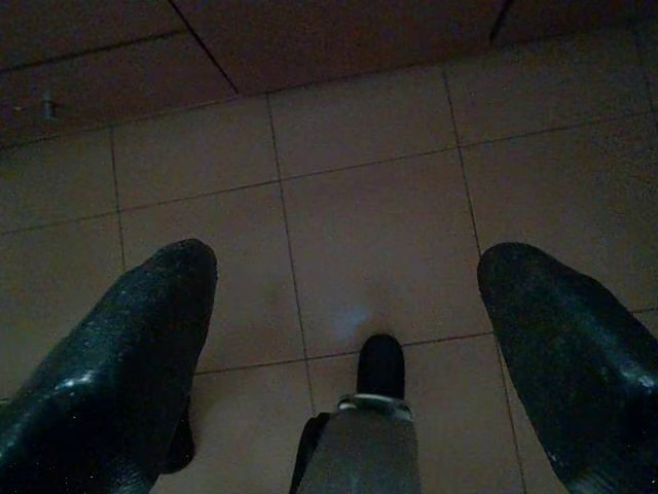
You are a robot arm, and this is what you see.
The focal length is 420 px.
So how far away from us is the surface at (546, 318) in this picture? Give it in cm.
7.2
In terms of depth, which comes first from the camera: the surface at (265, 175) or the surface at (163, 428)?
surface at (163, 428)
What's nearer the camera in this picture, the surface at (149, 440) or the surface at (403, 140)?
surface at (149, 440)
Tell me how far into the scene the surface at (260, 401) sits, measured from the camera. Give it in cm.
67.7
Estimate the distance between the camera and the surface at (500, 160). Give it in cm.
64.8
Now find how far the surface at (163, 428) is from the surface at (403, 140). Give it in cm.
64.6
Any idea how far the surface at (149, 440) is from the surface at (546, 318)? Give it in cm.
7.0
